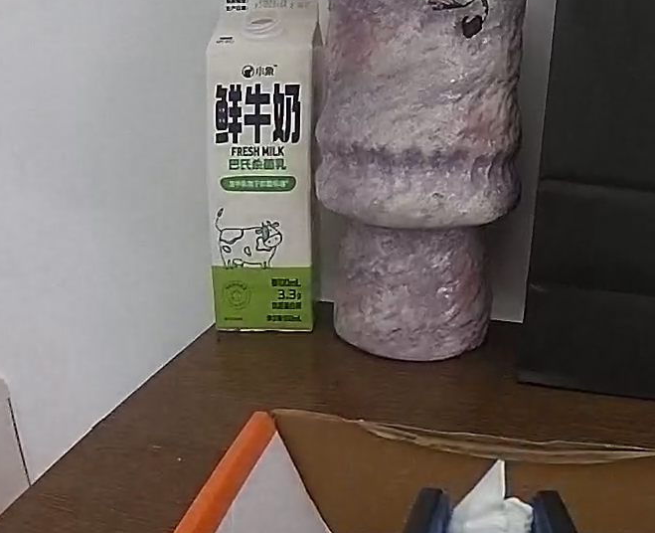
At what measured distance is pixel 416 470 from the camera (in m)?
0.276

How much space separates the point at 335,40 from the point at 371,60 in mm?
34

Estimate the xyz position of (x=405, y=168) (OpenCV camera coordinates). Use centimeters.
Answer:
(4.5, -5.8, 44.0)

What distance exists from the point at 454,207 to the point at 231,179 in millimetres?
161

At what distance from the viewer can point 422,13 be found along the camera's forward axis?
41.0 centimetres

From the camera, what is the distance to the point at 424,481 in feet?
0.909

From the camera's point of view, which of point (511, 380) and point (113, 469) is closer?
point (113, 469)

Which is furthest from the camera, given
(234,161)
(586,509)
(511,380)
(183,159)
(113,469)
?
(183,159)

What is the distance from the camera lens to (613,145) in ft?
1.329

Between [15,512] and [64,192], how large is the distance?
0.419 meters

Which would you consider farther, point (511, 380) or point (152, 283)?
point (152, 283)

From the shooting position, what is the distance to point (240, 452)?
25.5 centimetres

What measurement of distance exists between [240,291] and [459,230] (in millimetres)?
166

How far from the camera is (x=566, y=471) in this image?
0.259 meters

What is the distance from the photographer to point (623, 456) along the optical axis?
0.252 m

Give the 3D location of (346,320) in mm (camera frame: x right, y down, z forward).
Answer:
(13, 37, 514)

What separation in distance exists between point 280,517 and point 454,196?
24.0 centimetres

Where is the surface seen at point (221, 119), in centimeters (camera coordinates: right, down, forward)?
(-7.5, -9.9, 49.9)

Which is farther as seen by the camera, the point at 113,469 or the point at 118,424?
the point at 118,424

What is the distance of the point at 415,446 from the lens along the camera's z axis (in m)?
0.272

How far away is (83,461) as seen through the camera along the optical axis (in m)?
0.381

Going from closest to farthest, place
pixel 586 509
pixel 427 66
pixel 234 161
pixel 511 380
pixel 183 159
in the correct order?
1. pixel 586 509
2. pixel 427 66
3. pixel 511 380
4. pixel 234 161
5. pixel 183 159

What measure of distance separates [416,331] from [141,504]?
0.718ft
